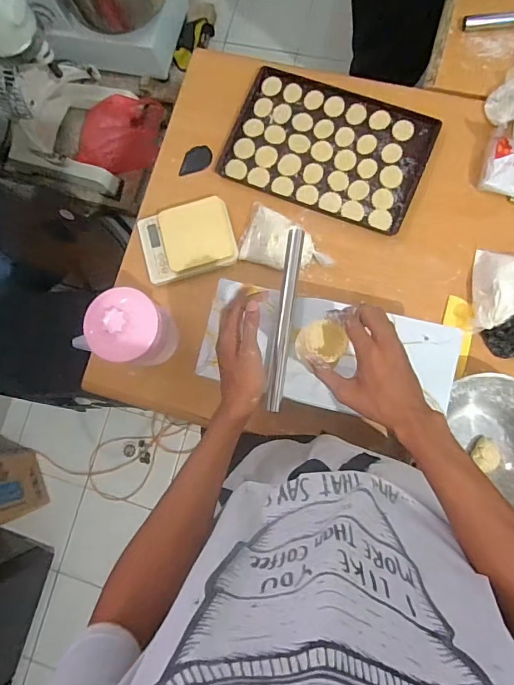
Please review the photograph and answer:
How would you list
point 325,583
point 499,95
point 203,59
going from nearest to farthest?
1. point 325,583
2. point 499,95
3. point 203,59

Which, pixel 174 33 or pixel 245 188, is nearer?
pixel 245 188

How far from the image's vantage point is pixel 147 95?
1.710 m

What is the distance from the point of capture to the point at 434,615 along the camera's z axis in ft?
1.004

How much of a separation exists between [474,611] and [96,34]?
186.6cm

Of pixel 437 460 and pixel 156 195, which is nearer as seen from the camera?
pixel 437 460

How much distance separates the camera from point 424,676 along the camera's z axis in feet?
0.796

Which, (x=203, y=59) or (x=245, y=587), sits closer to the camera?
(x=245, y=587)

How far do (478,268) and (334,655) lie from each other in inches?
27.54

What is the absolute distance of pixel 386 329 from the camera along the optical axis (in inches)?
18.68

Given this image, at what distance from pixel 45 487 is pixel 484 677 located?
1607 millimetres

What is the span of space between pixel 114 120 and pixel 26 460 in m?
1.256

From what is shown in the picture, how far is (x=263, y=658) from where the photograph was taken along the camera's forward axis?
0.799 feet

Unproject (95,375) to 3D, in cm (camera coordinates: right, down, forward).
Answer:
(-30.4, 6.2, 83.6)

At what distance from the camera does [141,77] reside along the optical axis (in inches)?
65.79

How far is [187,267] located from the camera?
0.827 metres

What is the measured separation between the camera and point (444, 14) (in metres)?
0.857

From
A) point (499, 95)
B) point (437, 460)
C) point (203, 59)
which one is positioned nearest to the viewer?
point (437, 460)

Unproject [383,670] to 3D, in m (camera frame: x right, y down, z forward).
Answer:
(0.072, 0.187, 0.242)

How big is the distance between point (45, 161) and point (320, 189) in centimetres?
113.4

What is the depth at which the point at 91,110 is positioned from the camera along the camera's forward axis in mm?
1632

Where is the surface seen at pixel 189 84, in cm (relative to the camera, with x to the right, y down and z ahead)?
(-13.5, -52.2, 89.9)

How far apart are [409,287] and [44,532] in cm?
144.8
